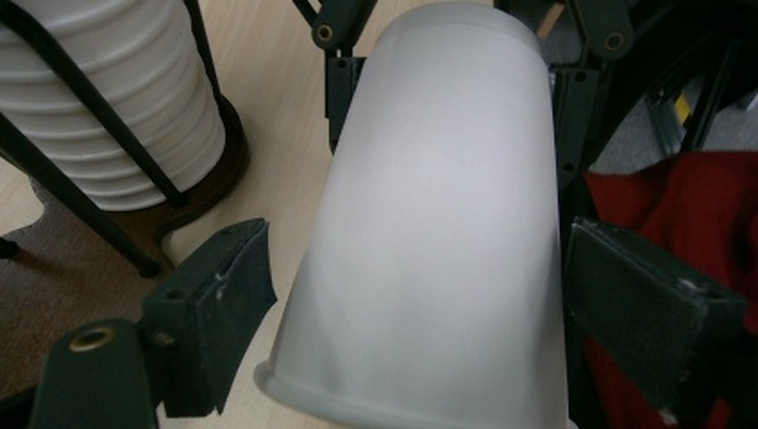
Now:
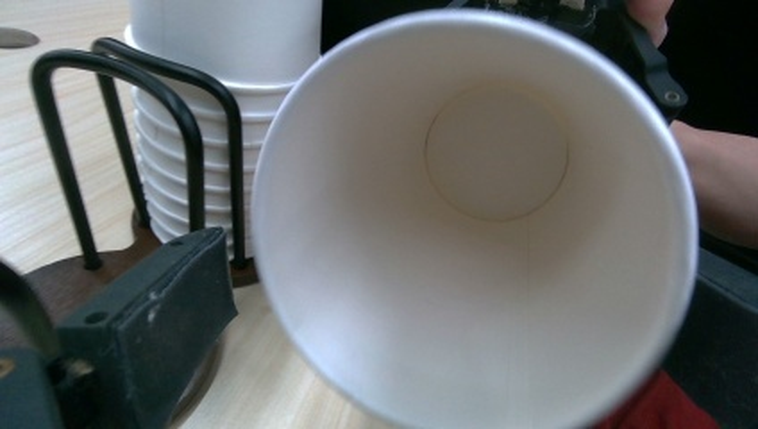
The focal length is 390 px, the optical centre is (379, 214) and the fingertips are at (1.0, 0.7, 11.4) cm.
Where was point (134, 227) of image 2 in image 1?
[37, 193]
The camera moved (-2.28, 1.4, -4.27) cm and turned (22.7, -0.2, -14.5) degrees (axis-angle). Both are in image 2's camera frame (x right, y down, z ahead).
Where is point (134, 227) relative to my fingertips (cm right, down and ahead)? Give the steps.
In image 1: (37, 193)
Lens distortion: small
Without the rotation = (37, 193) rotated by (-22.7, 0.2, 14.5) degrees = (31, 262)
Disparity in x = 31 − 134 = -103 px
Pixels from centre = 31 − 379 = -348 px
Depth = (focal length × move right − pixels from centre × move ahead) / disparity = (390 × (-2.28) − (-348) × (-4.27)) / (-103) = (-889.2 − 1485.96) / (-103) = -2375.16 / (-103) = 23.1 cm
Right of the camera = (x − centre x) × depth / focal length = (134 − 379) × 23.1 / 390 = -14.5 cm
Down from the camera = (y − centre y) × depth / focal length = (227 − 214) × 23.1 / 390 = 0.8 cm
Offset = (right, down, depth) − fingertips = (-14.5, 0.8, 23.1) − (1.0, 0.7, 11.4) = (-15.5, 0.1, 11.7) cm
Between the fingers? no
